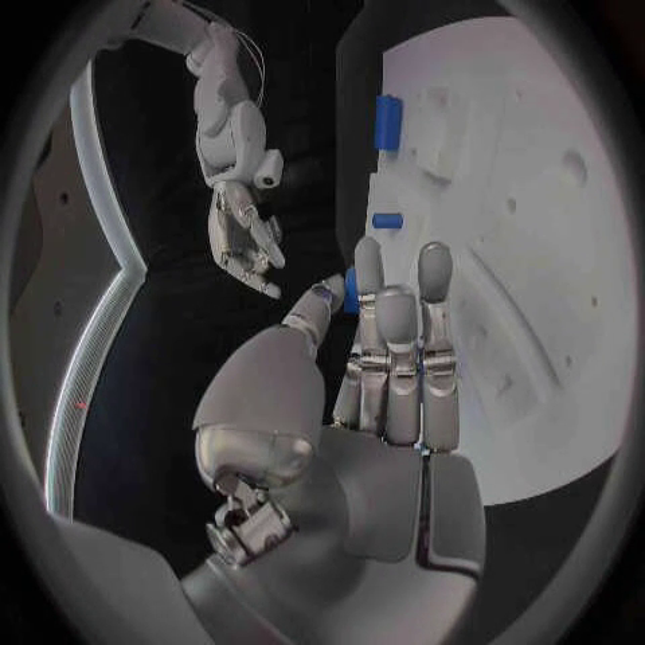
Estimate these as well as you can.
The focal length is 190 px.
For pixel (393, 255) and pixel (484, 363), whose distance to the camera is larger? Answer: Measured from the camera, the farther of pixel (393, 255) and pixel (484, 363) is pixel (393, 255).
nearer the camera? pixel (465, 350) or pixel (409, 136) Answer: Checking pixel (465, 350) against pixel (409, 136), the one with less depth is pixel (465, 350).
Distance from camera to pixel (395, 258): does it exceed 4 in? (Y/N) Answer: Y
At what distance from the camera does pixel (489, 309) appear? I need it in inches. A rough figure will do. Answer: Relative to the camera, pixel (489, 309) sits at a depth of 4 in.
